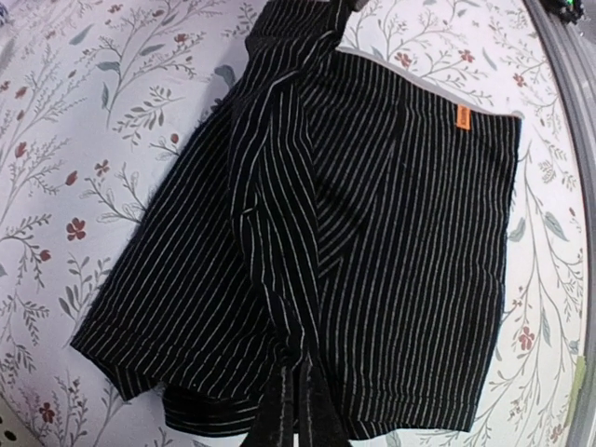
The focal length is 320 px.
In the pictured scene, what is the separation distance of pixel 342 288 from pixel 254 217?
2.38 inches

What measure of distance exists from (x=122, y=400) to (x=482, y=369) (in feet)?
0.714

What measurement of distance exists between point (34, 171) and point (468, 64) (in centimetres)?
37.5

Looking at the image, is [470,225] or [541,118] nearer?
[470,225]

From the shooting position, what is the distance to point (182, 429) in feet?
0.449

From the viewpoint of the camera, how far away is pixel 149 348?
15.0 cm

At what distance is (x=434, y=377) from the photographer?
155mm

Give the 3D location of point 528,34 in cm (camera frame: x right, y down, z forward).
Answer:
(28.3, -22.3, 26.8)

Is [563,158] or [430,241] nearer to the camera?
[430,241]

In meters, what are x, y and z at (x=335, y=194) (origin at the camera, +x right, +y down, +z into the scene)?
(0.023, -0.014, 0.182)

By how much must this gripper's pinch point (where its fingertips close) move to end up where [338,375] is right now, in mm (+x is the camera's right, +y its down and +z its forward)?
(21, 27, 52)

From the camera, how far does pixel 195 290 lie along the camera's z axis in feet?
0.536

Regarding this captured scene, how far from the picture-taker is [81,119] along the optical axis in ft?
0.653

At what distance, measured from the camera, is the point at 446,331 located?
164mm

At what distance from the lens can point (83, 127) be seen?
0.197 metres

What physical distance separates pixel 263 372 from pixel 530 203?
8.74 inches

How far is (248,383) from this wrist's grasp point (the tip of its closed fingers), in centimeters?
6.7

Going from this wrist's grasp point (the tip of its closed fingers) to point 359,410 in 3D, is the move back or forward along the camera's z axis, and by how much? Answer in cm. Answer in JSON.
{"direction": "forward", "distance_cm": 4.2}

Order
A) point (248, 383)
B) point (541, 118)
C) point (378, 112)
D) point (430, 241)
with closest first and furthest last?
point (248, 383)
point (430, 241)
point (378, 112)
point (541, 118)

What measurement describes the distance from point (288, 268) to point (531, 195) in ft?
0.651

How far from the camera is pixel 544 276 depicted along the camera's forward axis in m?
0.182

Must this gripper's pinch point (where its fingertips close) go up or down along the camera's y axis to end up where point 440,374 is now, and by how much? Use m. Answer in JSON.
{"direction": "down", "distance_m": 0.039}

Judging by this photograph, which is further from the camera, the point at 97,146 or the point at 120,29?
the point at 120,29

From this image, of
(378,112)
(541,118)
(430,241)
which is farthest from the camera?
(541,118)

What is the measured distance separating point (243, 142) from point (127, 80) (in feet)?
0.455

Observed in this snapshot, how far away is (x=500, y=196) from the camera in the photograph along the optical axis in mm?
193

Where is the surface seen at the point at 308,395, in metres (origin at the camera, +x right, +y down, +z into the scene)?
(0.003, 0.046, 0.074)
